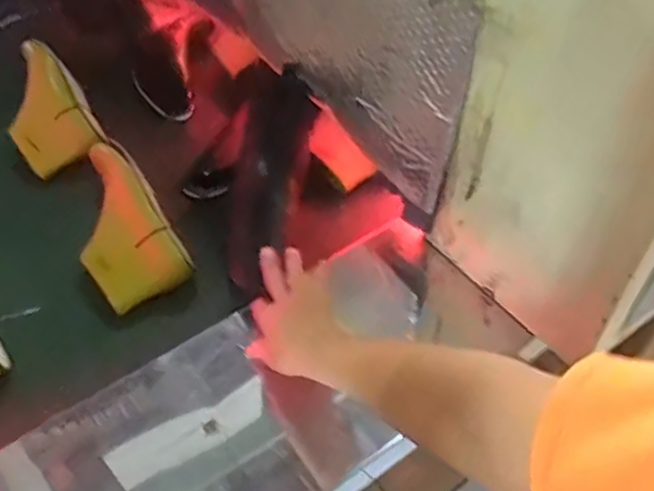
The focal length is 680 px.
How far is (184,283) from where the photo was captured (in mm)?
818

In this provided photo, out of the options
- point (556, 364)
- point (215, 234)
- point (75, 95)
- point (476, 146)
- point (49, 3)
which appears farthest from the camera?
point (49, 3)

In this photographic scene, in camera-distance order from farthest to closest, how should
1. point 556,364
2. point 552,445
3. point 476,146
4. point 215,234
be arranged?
1. point 215,234
2. point 556,364
3. point 476,146
4. point 552,445

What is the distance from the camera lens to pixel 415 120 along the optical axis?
0.728 m

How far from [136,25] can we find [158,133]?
0.785ft

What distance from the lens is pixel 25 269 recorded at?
864mm

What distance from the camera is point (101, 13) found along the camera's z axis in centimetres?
113.6

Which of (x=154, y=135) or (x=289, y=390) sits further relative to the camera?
(x=154, y=135)

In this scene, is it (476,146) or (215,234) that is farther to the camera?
(215,234)

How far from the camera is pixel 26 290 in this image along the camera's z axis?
0.827 m

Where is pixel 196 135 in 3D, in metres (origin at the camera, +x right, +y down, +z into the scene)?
(-0.200, -0.169, 1.046)

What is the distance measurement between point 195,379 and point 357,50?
409 mm

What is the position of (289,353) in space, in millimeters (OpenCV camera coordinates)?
(-36, 103, 649)

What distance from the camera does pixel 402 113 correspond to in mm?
737

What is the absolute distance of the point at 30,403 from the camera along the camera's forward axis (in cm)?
79.1

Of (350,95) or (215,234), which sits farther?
(215,234)

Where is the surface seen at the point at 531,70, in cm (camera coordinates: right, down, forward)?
(17.3, -14.8, 57.7)

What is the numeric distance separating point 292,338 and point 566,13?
1.212 feet

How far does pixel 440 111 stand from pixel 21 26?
2.722ft

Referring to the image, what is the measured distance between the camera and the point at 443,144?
0.711 m

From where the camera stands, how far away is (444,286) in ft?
2.773

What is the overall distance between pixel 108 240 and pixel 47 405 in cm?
20.5

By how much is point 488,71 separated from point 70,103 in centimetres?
64.4
